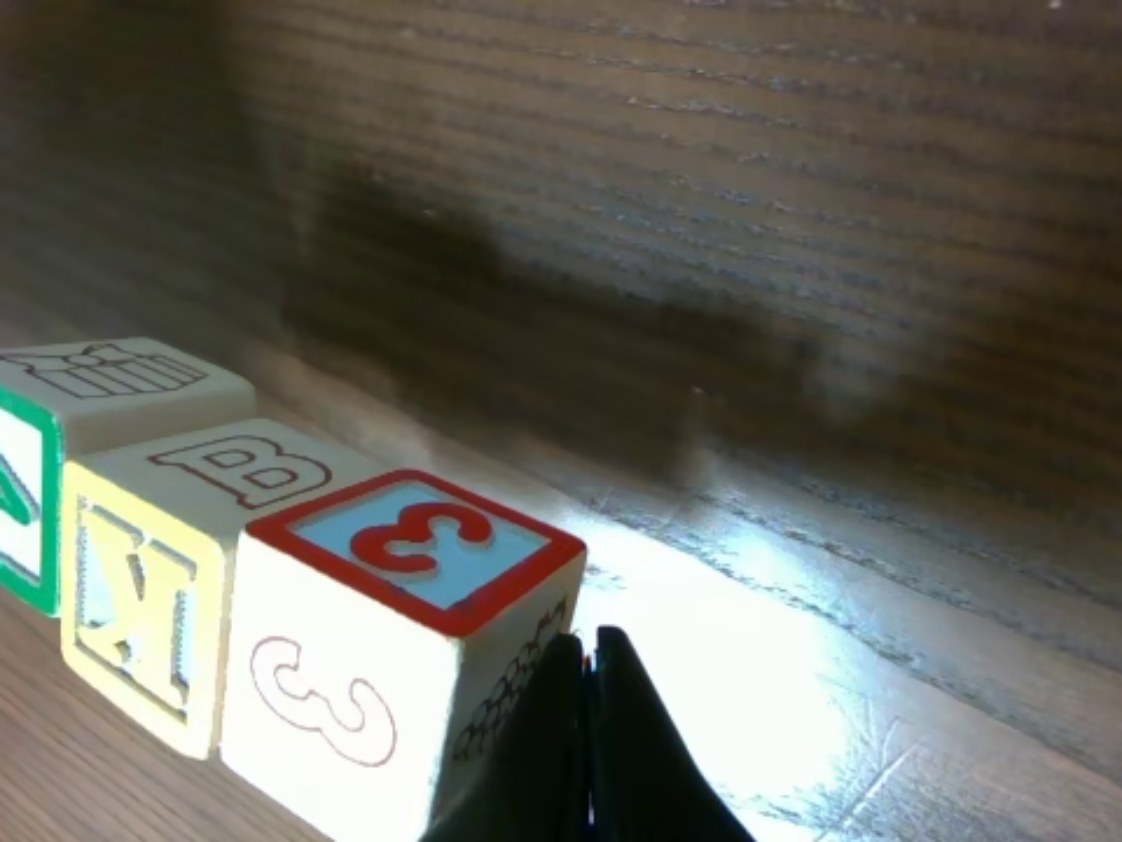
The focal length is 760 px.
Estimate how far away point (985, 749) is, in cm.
11.5
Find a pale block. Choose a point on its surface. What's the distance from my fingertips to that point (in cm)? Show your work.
Where the fingertips would meet: pixel (568, 696), depth ≈ 9.5 cm
Pale block: pixel (403, 604), depth ≈ 8.1 cm
Forward = object depth - fingertip depth = 8.1 - 9.5 = -1.4 cm
Right of the fingertips ≈ -1.8 cm
Down from the fingertips ≈ -1.5 cm
Distance = √(forward² + right² + down²) = √((-1.4)² + (-1.8)² + (-1.5)²) = 2.7 cm
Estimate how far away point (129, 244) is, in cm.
18.0
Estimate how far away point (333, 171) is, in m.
0.150
